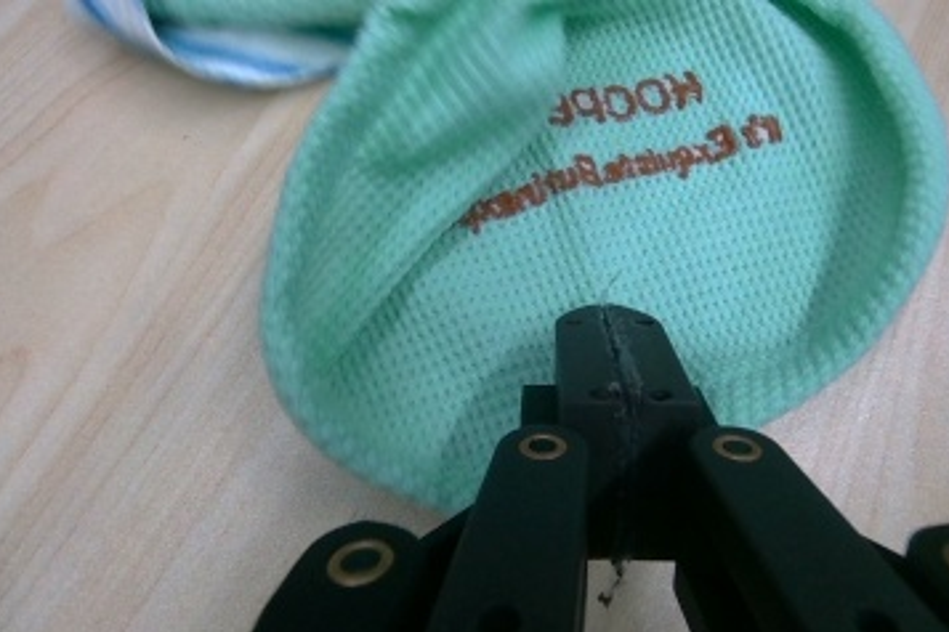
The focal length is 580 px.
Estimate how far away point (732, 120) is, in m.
0.11
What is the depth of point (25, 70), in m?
0.13
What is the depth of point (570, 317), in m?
0.10
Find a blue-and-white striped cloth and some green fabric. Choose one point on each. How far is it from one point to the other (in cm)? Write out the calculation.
Blue-and-white striped cloth: at (269, 59), depth ≈ 13.0 cm
Green fabric: at (766, 245), depth ≈ 11.9 cm
Gap across the image ≈ 11.7 cm
Depth gap = 13.0 − 11.9 = 1.1 cm
Straight-line distance = √(gap across the image² + depth gap²) = √(11.7² + 1.1²) = 11.8 cm
